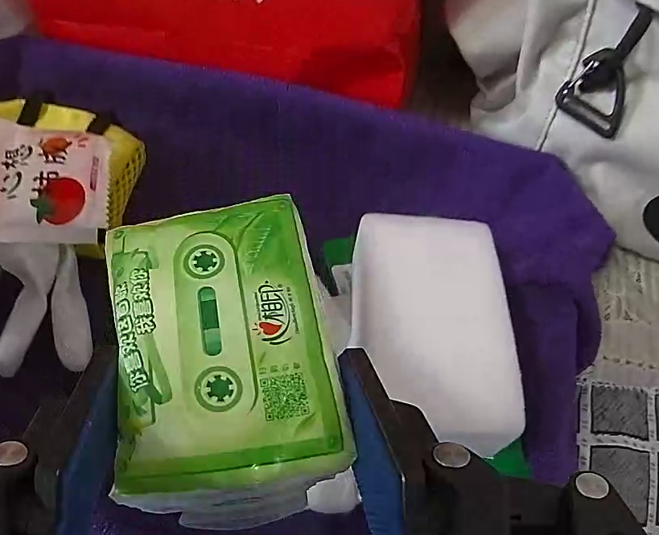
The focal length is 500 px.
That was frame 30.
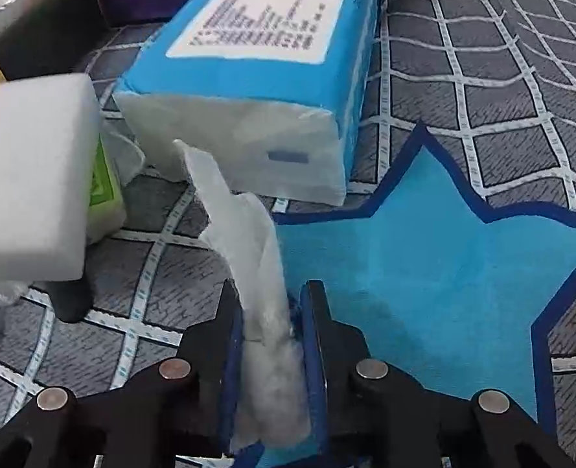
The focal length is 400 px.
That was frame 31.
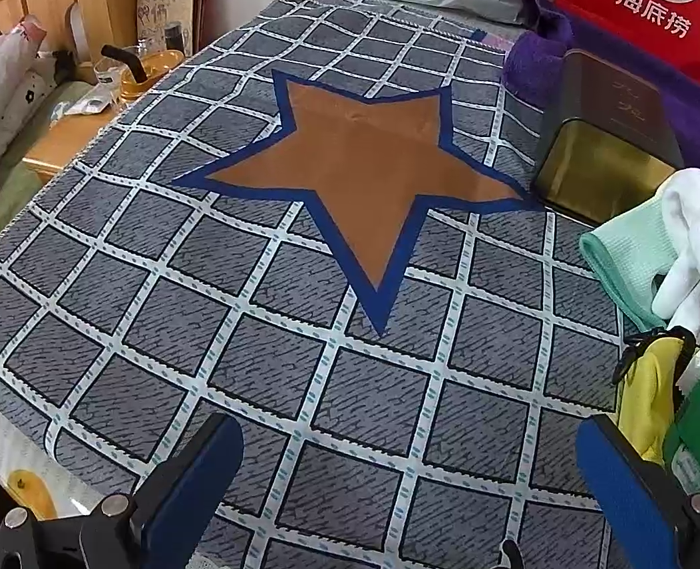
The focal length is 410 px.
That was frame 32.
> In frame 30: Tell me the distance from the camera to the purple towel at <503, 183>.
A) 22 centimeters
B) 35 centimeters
A
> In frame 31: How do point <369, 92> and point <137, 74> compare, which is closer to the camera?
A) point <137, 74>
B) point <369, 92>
A
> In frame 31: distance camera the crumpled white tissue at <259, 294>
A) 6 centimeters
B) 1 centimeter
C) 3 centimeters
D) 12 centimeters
D
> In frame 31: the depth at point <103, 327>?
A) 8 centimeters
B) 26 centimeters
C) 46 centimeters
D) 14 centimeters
D
